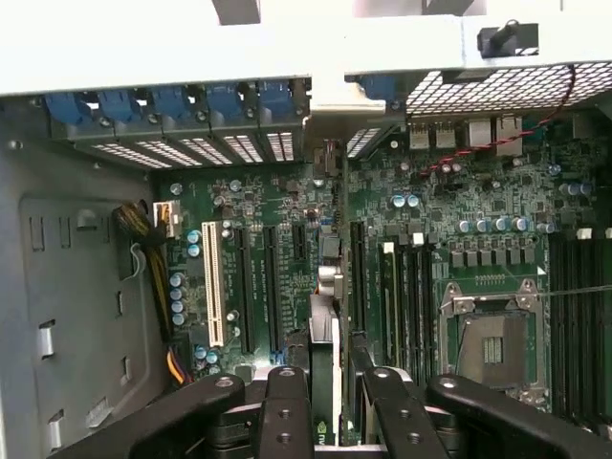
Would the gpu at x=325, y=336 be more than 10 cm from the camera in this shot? yes
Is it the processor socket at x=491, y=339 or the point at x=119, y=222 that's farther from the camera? the processor socket at x=491, y=339
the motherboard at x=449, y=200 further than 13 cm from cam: yes
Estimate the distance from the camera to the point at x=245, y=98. 15.4 cm
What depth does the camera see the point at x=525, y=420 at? 8.3 cm
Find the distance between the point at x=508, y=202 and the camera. 26.9 cm
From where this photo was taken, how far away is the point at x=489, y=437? 8.9 cm
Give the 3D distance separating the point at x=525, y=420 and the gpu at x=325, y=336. 7.0 cm
